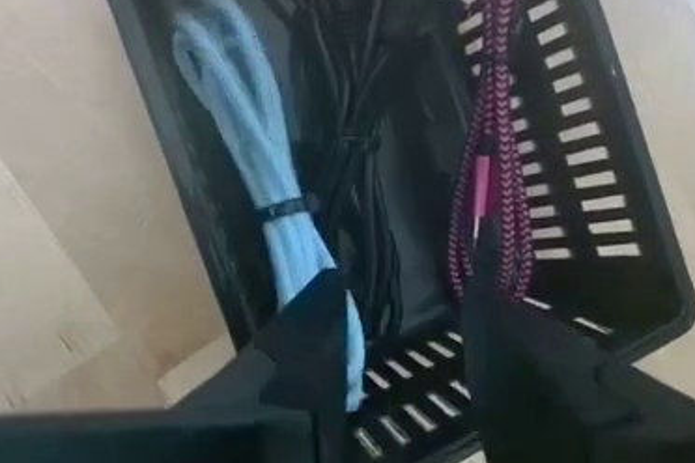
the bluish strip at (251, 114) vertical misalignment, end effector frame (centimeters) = up by 3
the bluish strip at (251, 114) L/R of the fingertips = left
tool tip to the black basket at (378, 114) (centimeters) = 8
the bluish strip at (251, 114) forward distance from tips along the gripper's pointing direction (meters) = 0.04
